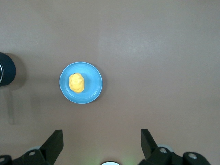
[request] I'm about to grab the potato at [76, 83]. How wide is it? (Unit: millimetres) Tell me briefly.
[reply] A gripper closing on the potato at [76, 83] needs an opening of about 67 mm.
